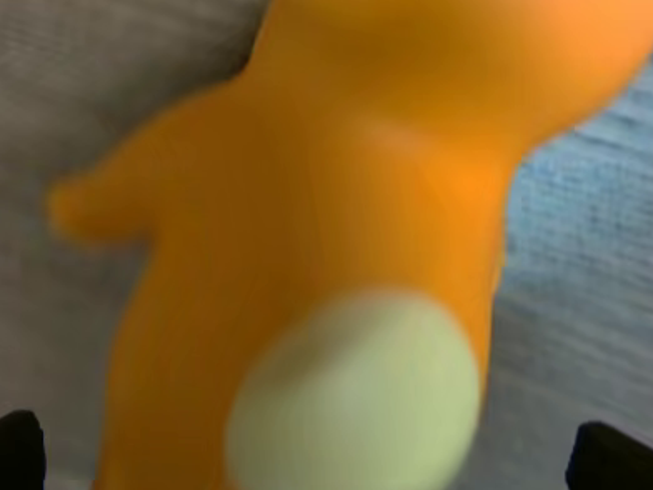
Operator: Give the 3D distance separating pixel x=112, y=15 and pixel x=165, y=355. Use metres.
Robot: 0.105 m.
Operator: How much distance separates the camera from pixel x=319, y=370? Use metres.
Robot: 0.071 m.
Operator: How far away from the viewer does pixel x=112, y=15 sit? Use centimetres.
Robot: 14.4 cm.
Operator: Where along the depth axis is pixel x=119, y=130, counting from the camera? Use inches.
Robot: 5.8 in.
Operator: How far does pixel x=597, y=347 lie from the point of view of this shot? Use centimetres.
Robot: 14.2 cm.
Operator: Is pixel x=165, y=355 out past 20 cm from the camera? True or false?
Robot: False.
